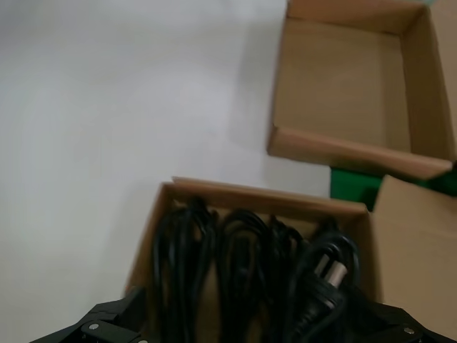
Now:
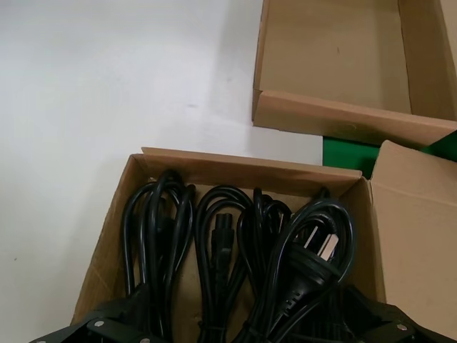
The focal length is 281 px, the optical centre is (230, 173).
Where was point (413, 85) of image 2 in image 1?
[413, 121]
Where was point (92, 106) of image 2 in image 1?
[122, 131]
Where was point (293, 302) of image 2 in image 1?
[304, 320]
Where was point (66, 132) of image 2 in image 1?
[99, 155]
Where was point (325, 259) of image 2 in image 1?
[334, 284]
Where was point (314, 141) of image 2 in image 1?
[322, 171]
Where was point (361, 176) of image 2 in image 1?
[365, 209]
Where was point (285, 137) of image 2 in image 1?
[296, 166]
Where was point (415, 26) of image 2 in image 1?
[416, 67]
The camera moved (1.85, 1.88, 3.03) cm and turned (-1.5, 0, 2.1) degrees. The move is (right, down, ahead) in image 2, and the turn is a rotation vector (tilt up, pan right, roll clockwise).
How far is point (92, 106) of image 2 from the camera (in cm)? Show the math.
Match in image 1: (122, 131)
Lens distortion: small
Without the rotation = (122, 131) rotated by (1.5, 0, -2.1) degrees = (120, 127)
Parallax in x = 120 - 92 = 28 px
Pixels from centre = 120 - 230 = -110 px
Depth = (focal length * move right - pixels from centre * move ahead) / parallax = (281 * 1.85 - (-110) * 3.03) / 28 = (519.85 - (-333.3)) / 28 = 853.15 / 28 = 30.5 cm
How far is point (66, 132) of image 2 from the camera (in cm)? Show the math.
Match in image 1: (99, 155)
Lens distortion: small
Without the rotation = (99, 155) rotated by (1.5, 0, -2.1) degrees = (98, 152)
Parallax in x = 98 - 66 = 32 px
Pixels from centre = 98 - 230 = -132 px
Depth = (focal length * move right - pixels from centre * move ahead) / parallax = (281 * 1.85 - (-132) * 3.03) / 32 = (519.85 - (-399.96)) / 32 = 919.81 / 32 = 28.7 cm
